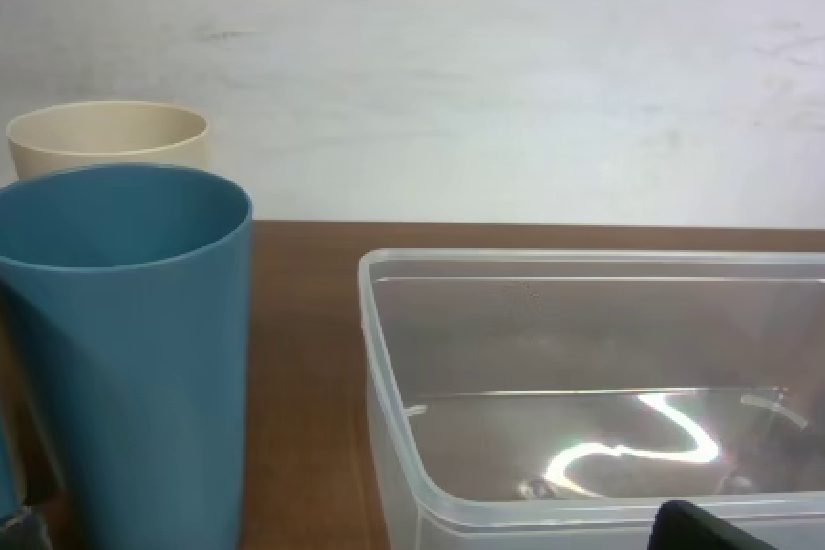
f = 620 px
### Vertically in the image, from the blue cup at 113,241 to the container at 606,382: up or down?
Down.

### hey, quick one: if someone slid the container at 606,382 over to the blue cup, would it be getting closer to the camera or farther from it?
Closer.

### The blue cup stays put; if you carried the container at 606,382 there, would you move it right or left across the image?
Left.

